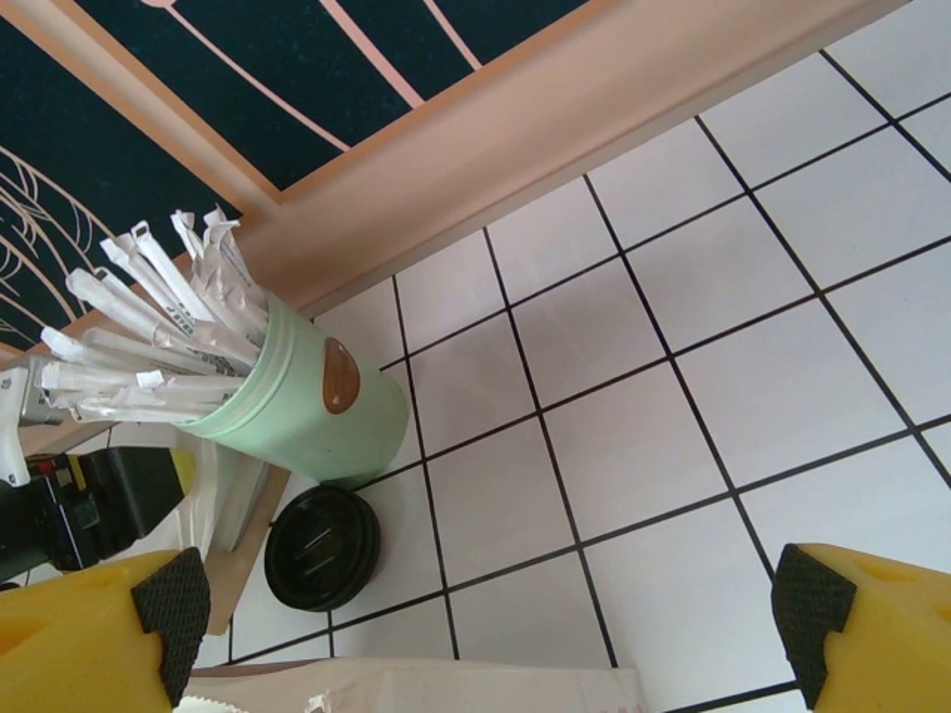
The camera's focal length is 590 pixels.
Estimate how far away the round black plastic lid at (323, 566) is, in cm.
42.3
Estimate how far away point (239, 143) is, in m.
0.470
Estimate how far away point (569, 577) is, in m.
0.369
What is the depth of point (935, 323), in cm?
33.5
